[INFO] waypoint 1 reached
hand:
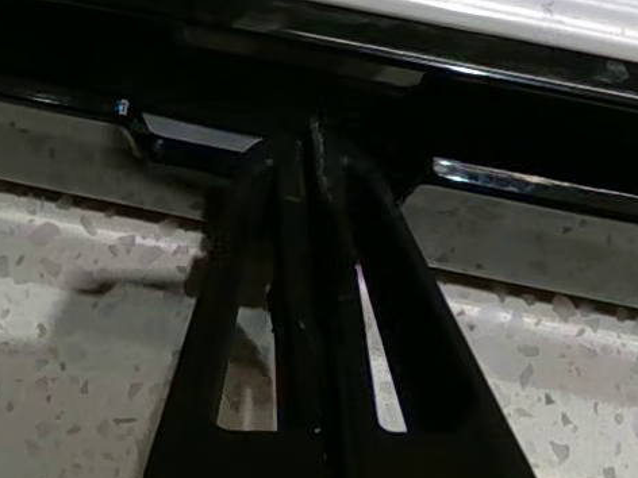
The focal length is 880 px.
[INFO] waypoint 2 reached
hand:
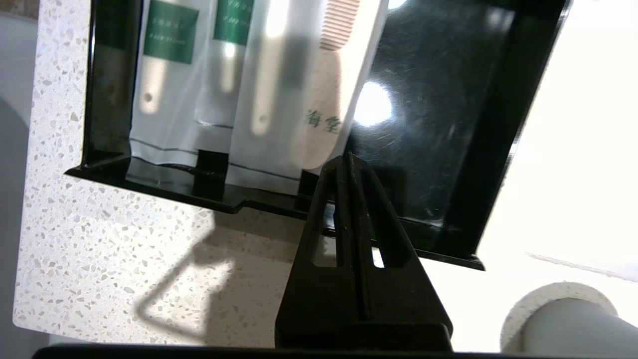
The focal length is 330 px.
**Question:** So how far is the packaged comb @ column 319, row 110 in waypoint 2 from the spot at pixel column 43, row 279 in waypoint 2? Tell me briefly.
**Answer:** Just about 217 millimeters.

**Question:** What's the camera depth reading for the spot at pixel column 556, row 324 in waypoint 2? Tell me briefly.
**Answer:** It's about 201 millimeters away.

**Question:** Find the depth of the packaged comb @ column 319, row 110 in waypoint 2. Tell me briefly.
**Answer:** Roughly 183 millimeters from the viewpoint.

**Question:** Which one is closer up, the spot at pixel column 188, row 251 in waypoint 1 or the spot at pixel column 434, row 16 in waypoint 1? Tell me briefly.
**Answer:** The spot at pixel column 434, row 16 in waypoint 1 is nearer.

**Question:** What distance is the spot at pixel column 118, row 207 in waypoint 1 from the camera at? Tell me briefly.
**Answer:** Close to 182 millimeters.

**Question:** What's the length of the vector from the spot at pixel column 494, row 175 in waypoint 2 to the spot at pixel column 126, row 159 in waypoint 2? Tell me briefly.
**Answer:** Best guess: 200 millimeters.

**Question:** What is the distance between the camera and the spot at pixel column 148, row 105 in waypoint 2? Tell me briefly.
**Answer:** It's about 181 millimeters away.

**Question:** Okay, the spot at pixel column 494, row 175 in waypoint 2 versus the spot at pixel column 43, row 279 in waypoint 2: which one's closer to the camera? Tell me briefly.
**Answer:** Should be the spot at pixel column 494, row 175 in waypoint 2.

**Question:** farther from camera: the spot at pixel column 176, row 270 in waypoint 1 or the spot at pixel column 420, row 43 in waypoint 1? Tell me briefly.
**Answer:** The spot at pixel column 176, row 270 in waypoint 1.

